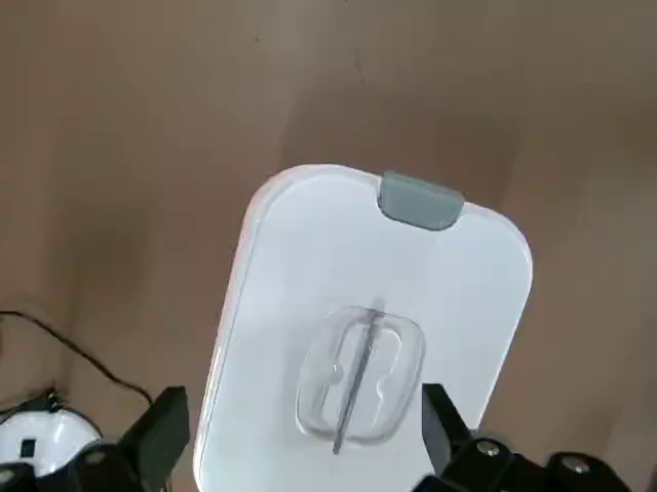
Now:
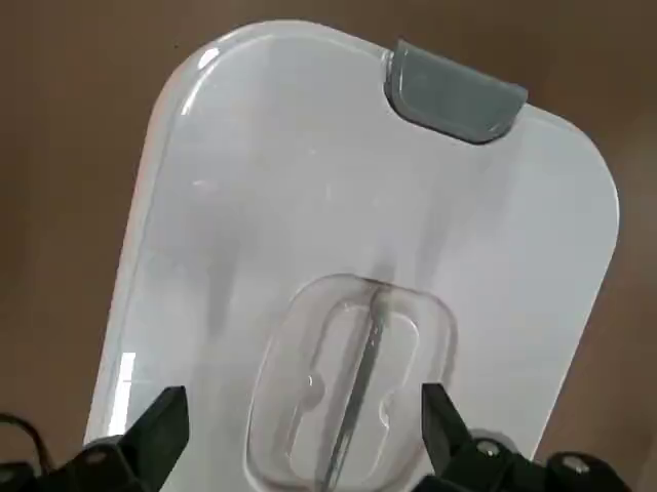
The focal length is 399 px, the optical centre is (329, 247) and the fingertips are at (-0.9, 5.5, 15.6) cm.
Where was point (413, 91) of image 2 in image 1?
[394, 204]
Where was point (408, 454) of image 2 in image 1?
[396, 416]
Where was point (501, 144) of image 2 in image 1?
[450, 230]
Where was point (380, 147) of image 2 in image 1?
[376, 234]
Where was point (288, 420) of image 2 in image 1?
[321, 391]
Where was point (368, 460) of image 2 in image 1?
[369, 418]
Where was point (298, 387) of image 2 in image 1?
[327, 372]
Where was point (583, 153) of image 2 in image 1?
[504, 233]
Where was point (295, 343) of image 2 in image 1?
[325, 346]
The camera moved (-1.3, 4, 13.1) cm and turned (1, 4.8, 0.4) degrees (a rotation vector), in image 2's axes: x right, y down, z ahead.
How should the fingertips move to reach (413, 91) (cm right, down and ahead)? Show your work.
Same point in image 1: (394, 204)
Lens distortion: small
Corrected for the turn = (394, 204) rotated by (-1, -4.8, -0.4) degrees = (360, 211)
Disparity in y = 211 - 91 = 120 px
Pixels from centre = 211 - 247 = -36 px
Depth = (focal length · move down - pixels from centre · move ahead) / disparity = (399 · 4 - (-36) · 13.1) / 120 = (1596 - (-471.6)) / 120 = 2067.6 / 120 = 17.2 cm
Right of the camera = (x - centre x) · depth / focal length = (413 - 329) · 17.2 / 399 = 3.6 cm
Down from the camera = (y - centre y) · depth / focal length = (91 - 247) · 17.2 / 399 = -6.7 cm
Offset = (right, down, depth) - fingertips = (3.6, -6.7, 17.2) - (-0.9, 5.5, 15.6) = (4.5, -12.2, 1.6) cm
Is that point where the fingertips would close? no
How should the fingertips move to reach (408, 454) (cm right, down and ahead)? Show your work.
Same point in image 1: (396, 416)
Lens distortion: small
Corrected for the turn = (396, 416) rotated by (-1, -4.8, -0.4) degrees = (364, 422)
Disparity in x = 364 - 408 = -44 px
Pixels from centre = 364 - 329 = 35 px
Depth = (focal length · move right - pixels from centre · move ahead) / disparity = (399 · (-1.3) - 35 · 13.1) / (-44) = (-518.7 - 458.5) / (-44) = -977.2 / (-44) = 22.2 cm
Right of the camera = (x - centre x) · depth / focal length = (408 - 329) · 22.2 / 399 = 4.4 cm
Down from the camera = (y - centre y) · depth / focal length = (454 - 247) · 22.2 / 399 = 11.5 cm
Offset = (right, down, depth) - fingertips = (4.4, 11.5, 22.2) - (-0.9, 5.5, 15.6) = (5.3, 6.0, 6.6) cm
Is that point where the fingertips would close? no
